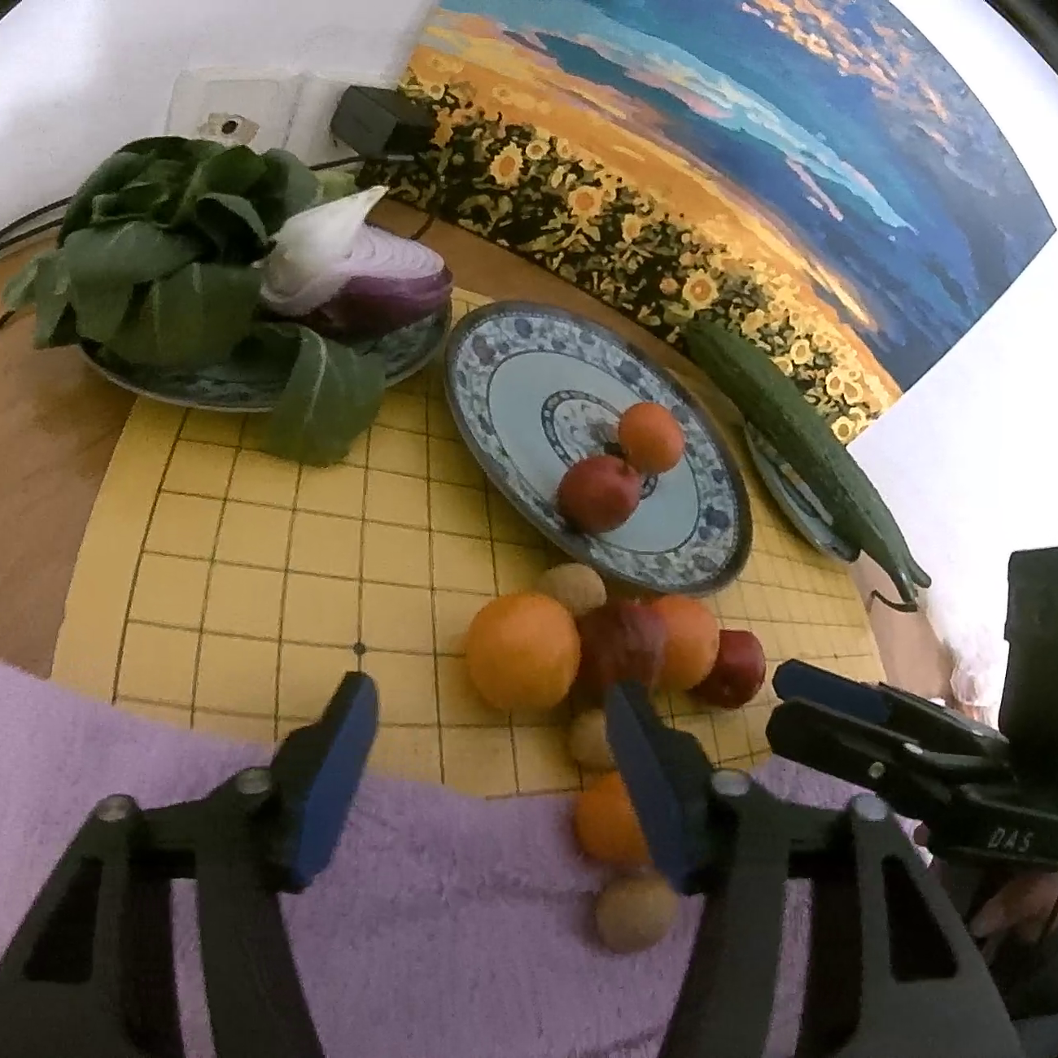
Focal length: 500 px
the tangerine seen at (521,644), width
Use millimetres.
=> 32 millimetres.
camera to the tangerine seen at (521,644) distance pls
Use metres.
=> 0.132 metres.
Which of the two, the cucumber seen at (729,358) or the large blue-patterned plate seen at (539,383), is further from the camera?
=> The cucumber.
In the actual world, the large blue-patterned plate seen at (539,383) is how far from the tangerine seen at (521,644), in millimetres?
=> 150 millimetres.
